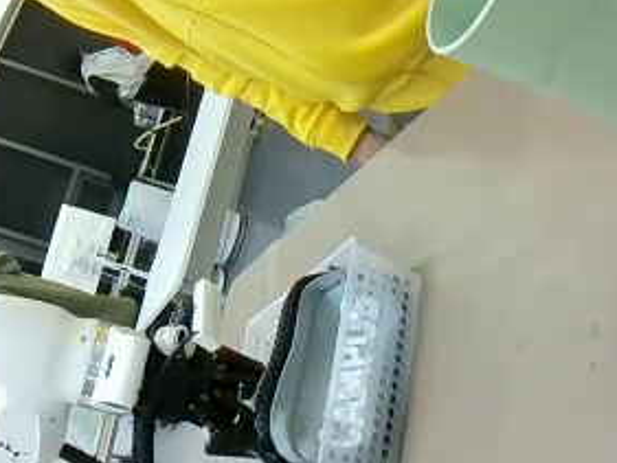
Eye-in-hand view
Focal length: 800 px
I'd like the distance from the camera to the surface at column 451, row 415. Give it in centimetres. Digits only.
57.5
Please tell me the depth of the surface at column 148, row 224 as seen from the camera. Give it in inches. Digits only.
216.7
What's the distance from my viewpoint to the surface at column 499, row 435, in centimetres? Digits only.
50.9
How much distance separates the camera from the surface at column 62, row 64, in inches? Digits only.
257.3
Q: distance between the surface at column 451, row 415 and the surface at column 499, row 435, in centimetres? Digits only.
7.0
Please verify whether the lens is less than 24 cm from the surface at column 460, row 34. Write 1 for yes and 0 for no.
0
